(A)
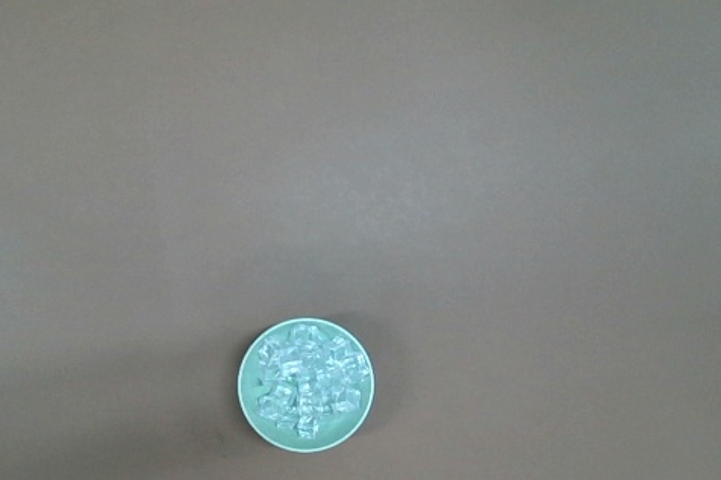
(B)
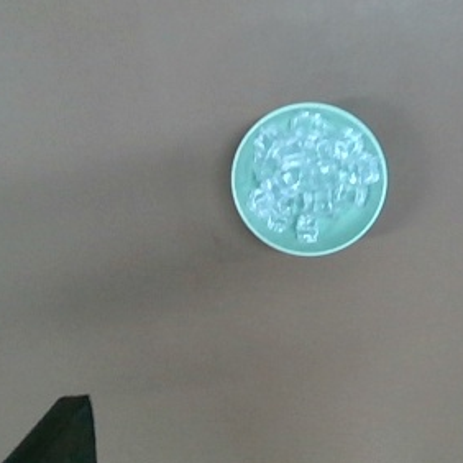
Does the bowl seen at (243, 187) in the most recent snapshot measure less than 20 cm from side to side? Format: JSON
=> {"result": true}
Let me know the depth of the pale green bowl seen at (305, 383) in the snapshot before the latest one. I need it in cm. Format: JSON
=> {"result_cm": 59.7}
